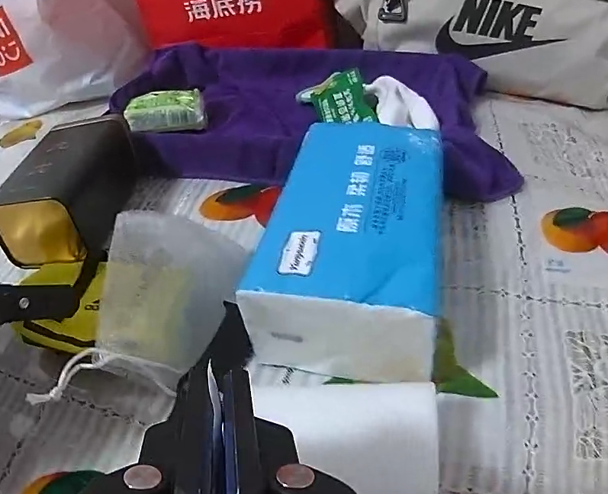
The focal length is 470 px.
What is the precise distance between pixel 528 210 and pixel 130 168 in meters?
0.31

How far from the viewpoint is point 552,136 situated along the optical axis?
0.38 m

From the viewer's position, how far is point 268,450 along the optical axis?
88mm

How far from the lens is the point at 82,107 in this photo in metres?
0.55

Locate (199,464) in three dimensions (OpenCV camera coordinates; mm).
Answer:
(-18, 41, 80)

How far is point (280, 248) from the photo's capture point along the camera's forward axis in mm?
215

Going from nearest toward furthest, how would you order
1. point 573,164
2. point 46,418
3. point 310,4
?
point 46,418 < point 573,164 < point 310,4

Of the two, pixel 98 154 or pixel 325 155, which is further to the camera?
pixel 98 154

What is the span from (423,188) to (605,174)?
0.719 ft

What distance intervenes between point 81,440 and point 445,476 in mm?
175

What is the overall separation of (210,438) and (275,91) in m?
0.44

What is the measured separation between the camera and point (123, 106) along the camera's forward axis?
0.44 metres

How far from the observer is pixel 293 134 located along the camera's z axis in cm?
40.3

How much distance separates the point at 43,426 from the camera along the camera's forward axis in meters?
0.21

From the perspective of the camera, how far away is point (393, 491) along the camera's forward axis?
148 millimetres

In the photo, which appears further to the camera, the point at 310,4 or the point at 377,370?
the point at 310,4

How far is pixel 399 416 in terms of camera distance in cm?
17.0

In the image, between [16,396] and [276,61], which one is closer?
[16,396]

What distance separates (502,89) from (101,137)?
0.39 meters

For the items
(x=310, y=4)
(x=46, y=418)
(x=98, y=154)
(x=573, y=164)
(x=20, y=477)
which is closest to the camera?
(x=20, y=477)

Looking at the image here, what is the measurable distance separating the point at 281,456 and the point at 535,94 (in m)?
0.48

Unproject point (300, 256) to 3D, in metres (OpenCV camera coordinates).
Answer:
(-0.002, 0.004, 0.209)

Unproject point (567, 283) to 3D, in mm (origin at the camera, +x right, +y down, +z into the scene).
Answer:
(162, 20, 253)
